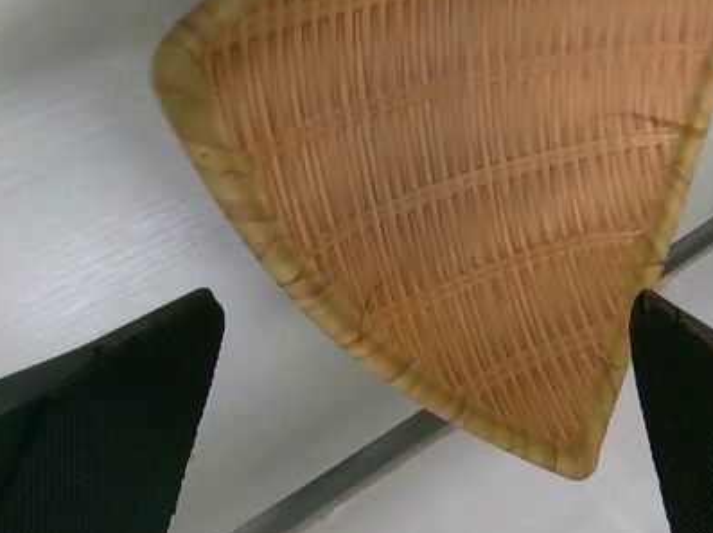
From the camera's view, which side of the gripper is the metal strip not on, right or left?
A: left B: right
-> B
To close the horizontal gap between the metal strip and the gripper by moving only the gripper, should it be shifted left or right?
A: left B: right
-> A
